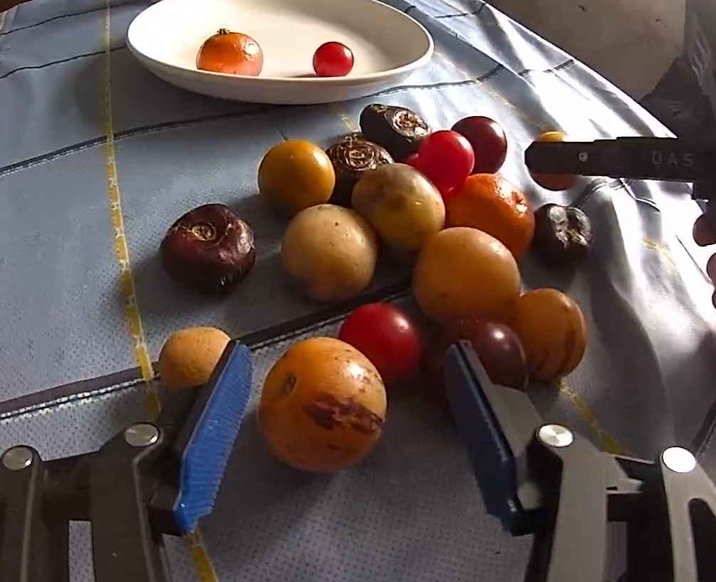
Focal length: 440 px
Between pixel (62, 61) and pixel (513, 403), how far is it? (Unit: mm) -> Around 431mm, point to point.
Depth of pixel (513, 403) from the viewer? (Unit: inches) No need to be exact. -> It's about 3in away.
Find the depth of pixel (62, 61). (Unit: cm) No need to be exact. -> Looks like 29cm.
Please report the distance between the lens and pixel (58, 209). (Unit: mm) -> Close to 192mm.
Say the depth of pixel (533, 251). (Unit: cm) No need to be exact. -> Roughly 23cm.
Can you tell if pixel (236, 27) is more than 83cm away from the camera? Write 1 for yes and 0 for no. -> 0
